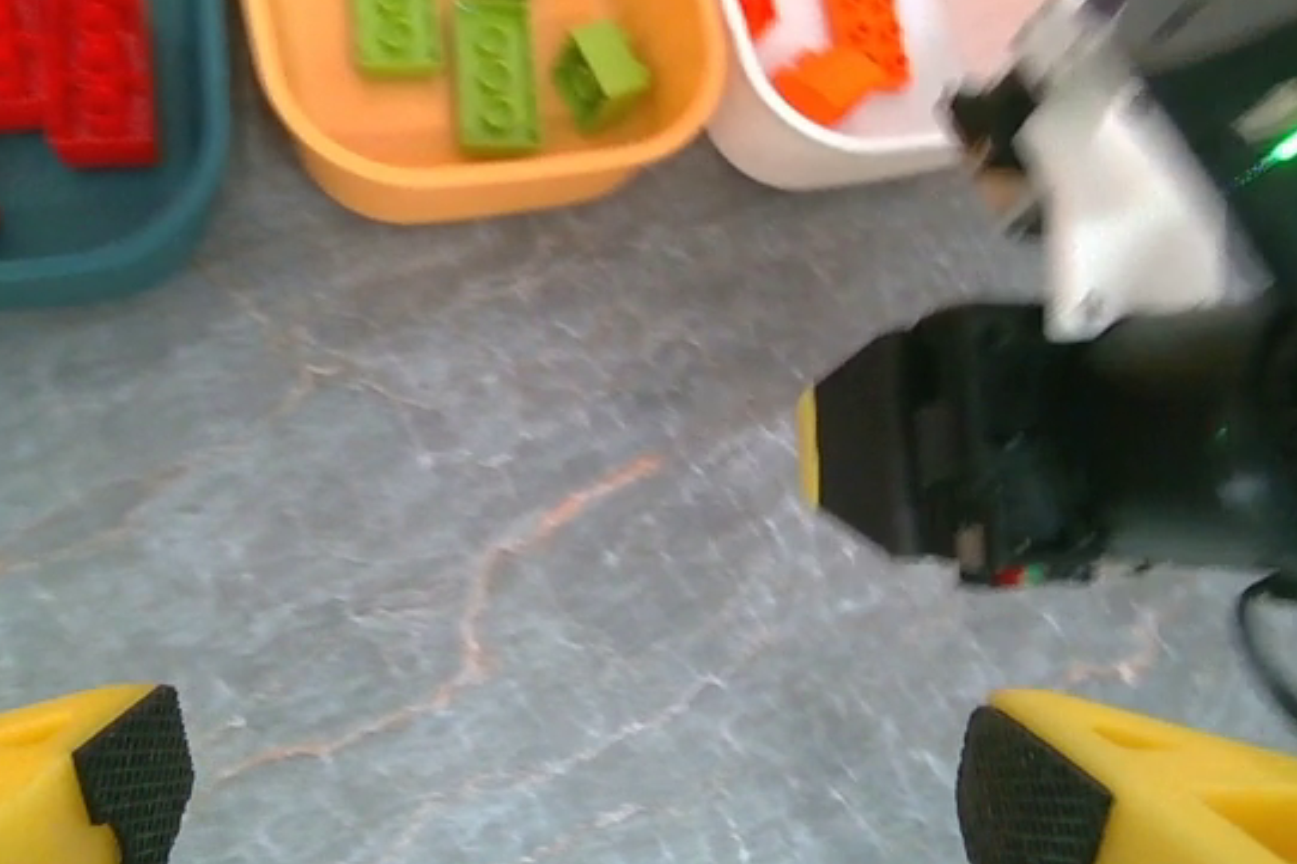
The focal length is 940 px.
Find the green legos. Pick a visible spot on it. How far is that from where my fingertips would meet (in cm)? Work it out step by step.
Where the fingertips would meet: at (574, 733), depth ≈ 9.4 cm
Green legos: at (491, 49), depth ≈ 37.9 cm
Forward = object depth - fingertip depth = 37.9 - 9.4 = 28.5 cm
Right of the fingertips ≈ -3.0 cm
Down from the fingertips ≈ -17.0 cm
Total distance = sqrt(forward^2 + right^2 + down^2) = sqrt(28.5^2 + (-3.0)^2 + (-17.0)^2) = 33.3 cm
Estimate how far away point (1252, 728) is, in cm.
40.7
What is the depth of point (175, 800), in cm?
9.2
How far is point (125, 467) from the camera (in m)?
0.32
